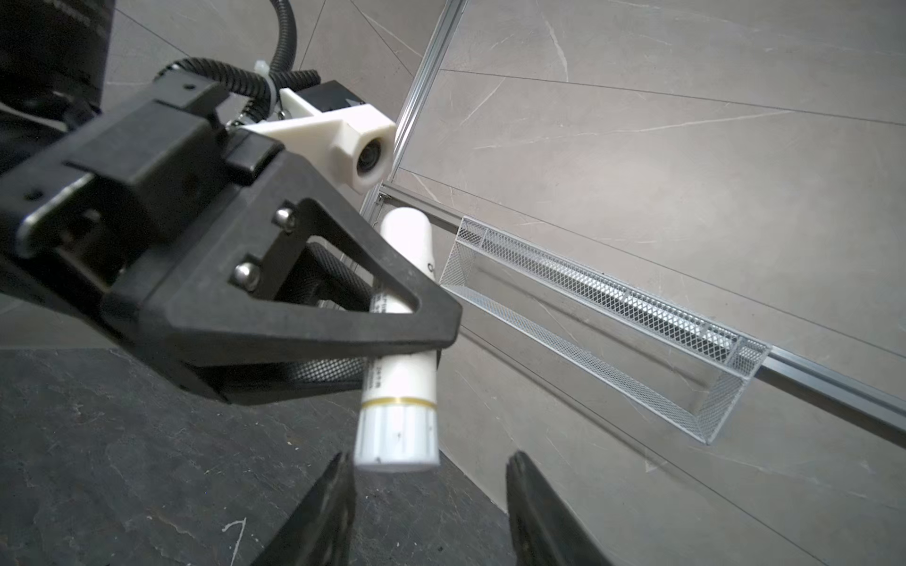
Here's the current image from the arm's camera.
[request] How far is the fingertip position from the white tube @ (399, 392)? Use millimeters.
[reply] around 22 mm
